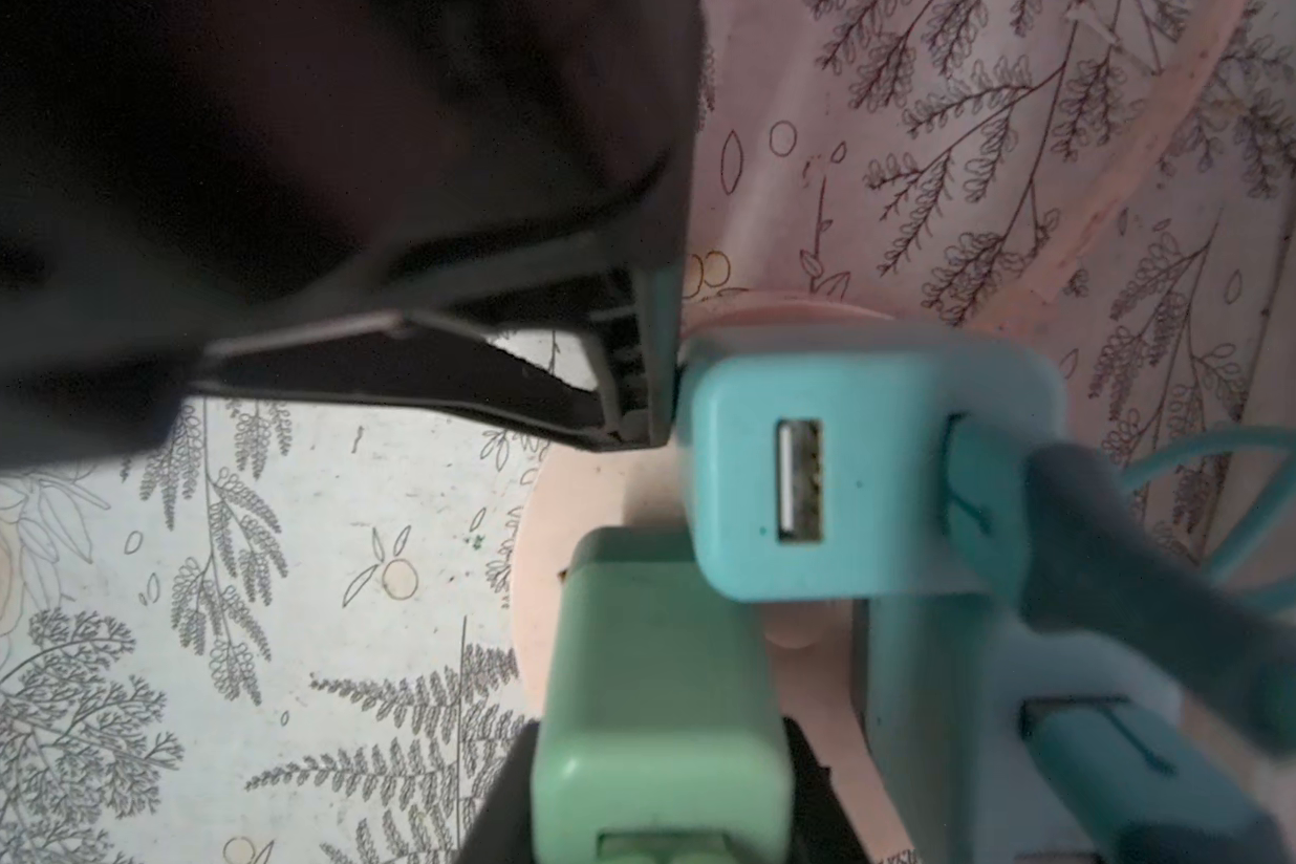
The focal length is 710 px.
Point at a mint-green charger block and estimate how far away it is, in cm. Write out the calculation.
Location: (659, 708)
Opposite edges: (544, 714), (781, 714)
Apparent span = 781 − 544 = 237 px
Actual span ≈ 2.4 cm
Distance = focal length × actual span / apparent span = 710 × 2.4 / 237 = 7.2 cm
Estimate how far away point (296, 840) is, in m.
0.163
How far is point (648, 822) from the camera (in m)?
0.067
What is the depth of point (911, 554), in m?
0.074
